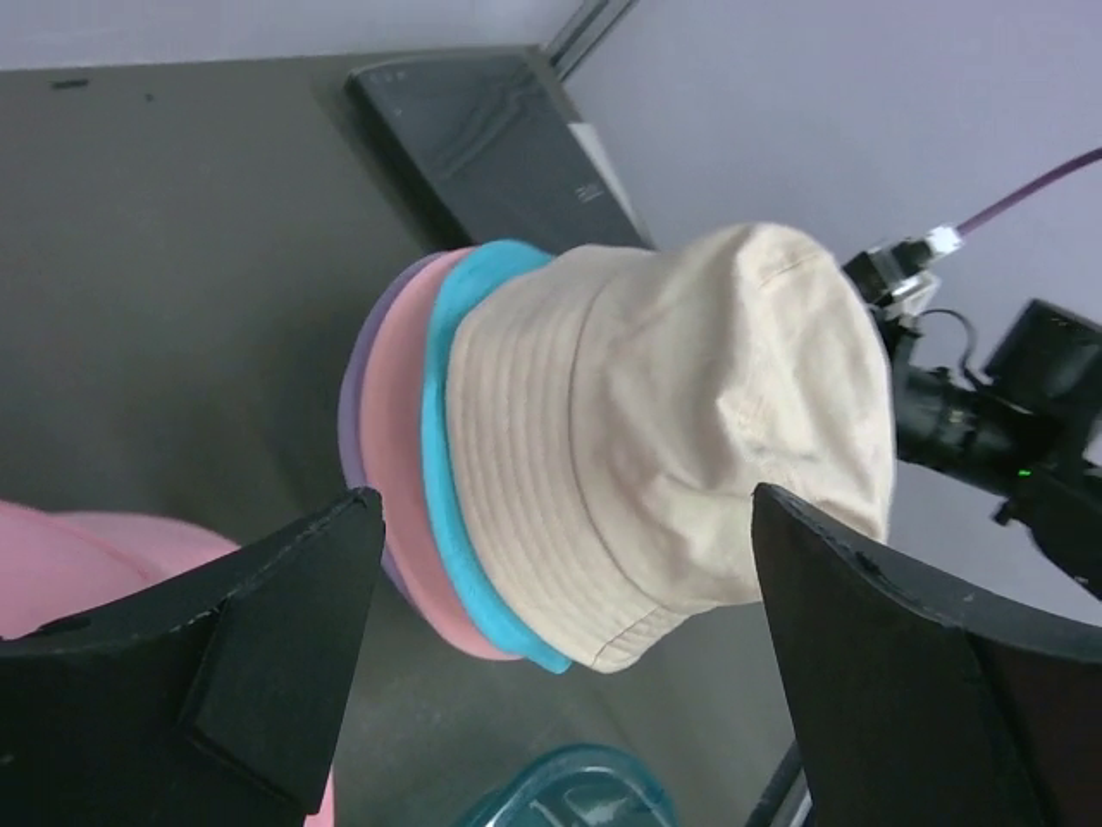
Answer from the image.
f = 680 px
**Question:** If the arm must grab whichever item is horizontally nearer the left edge of the image, which does it take, the beige hat near <632, 386> or the pink hat near <388, 404>?
**Answer:** the pink hat

**Question:** From the camera's perspective, is 'to the right of the pink hat near <388, 404>' a wrong description of where the beige hat near <632, 386> is?
**Answer:** no

